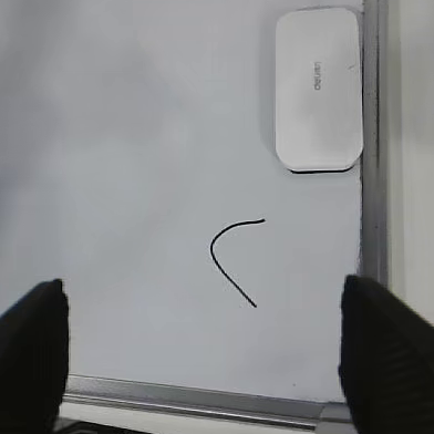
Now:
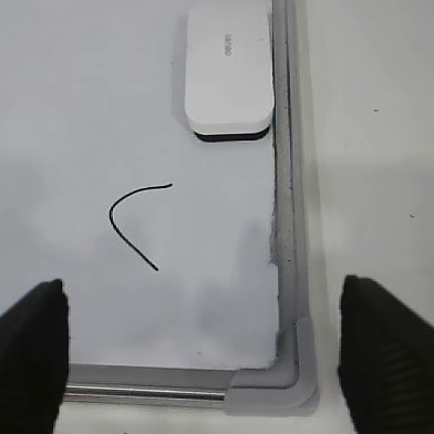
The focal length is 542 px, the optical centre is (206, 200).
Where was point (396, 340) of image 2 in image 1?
on the gripper
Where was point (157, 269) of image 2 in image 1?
[255, 306]
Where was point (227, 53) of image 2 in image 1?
[316, 87]
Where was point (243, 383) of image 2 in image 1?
[330, 417]
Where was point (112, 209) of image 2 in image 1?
[212, 244]
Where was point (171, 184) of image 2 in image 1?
[263, 219]
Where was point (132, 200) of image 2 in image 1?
[230, 235]
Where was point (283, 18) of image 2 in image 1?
[375, 18]
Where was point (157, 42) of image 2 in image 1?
[245, 52]
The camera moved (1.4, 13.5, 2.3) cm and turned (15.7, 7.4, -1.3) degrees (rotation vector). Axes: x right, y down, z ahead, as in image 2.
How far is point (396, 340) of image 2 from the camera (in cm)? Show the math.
Same point in image 1: it moves with the camera, so can't triangulate
Depth by eye: about 9.1 cm
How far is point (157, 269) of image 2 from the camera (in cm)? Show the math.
Same point in image 1: (255, 306)
Lens distortion: small
Corrected for the turn = (255, 306) rotated by (-15.7, -7.4, 1.3) degrees = (181, 473)
Disparity in y = 473 - 269 = 204 px
Pixels from centre = 473 - 200 = 273 px
Depth = (focal length * move down - pixels from centre * move ahead) / disparity = (542 * 13.5 - 273 * 2.3) / 204 = (7317 - 627.9) / 204 = 6689.1 / 204 = 32.8 cm
